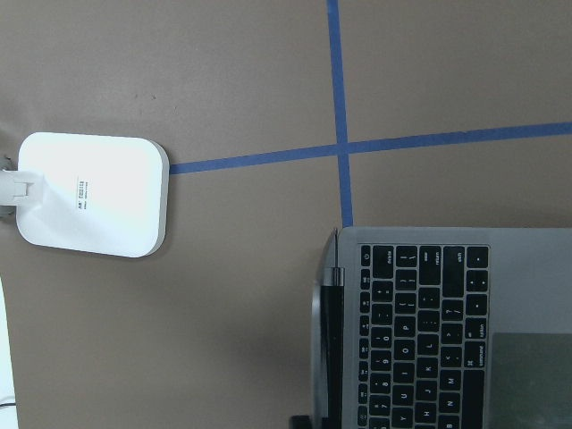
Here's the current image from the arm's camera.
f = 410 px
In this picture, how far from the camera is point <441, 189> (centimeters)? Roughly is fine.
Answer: 35 cm
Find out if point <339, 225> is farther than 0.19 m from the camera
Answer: Yep
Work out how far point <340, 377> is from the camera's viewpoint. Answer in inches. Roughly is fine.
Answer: 13 in
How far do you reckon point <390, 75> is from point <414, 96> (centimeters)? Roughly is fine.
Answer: 3 cm
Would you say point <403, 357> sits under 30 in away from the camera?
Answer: Yep
